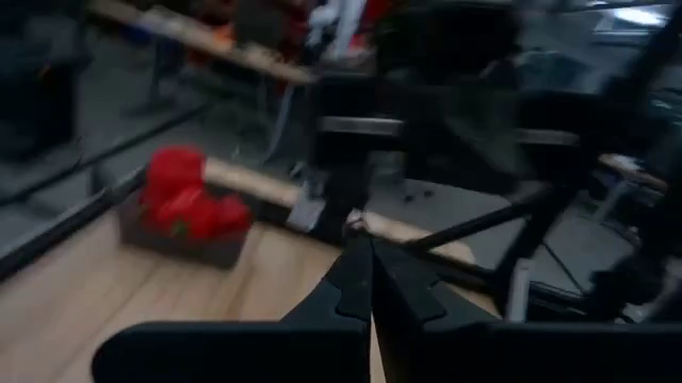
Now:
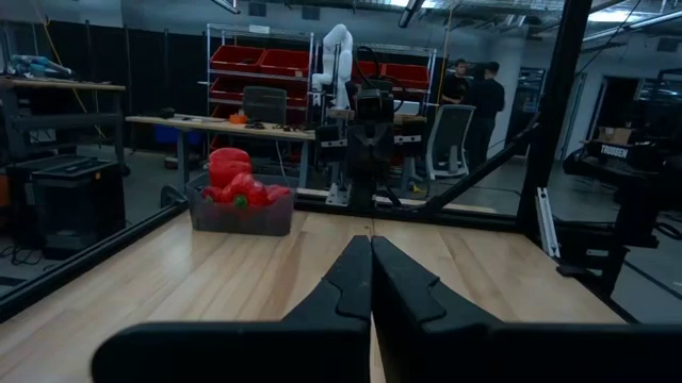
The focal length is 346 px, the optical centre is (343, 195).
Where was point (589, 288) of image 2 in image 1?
out of view
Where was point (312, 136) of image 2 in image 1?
[304, 76]
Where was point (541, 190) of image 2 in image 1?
[524, 262]
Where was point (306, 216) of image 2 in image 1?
[262, 236]
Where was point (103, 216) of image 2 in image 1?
[49, 119]
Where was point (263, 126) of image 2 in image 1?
[252, 48]
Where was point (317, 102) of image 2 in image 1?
[313, 41]
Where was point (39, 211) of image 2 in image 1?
out of view
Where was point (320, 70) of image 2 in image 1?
[323, 2]
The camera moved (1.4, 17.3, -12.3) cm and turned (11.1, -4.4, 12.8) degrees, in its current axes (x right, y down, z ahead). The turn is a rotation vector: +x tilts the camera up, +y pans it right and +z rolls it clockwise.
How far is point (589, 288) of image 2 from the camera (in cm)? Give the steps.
Match in image 1: out of view, so can't triangulate
Estimated depth ≈ 53.7 cm
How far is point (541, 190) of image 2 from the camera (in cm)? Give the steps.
Match in image 1: (524, 262)
Lens distortion: small
Corrected for the turn = (524, 262) rotated by (-11.1, 4.4, -12.8) degrees = (589, 289)
Disparity in y = 289 − 190 = 99 px
Pixels from centre = 289 − 195 = 94 px
Depth = (focal length × move down − pixels from centre × move ahead) / disparity = (346 × 17.3 − 94 × (-12.3)) / 99 = (5985.8 − (-1156.2)) / 99 = 7142 / 99 = 72.1 cm
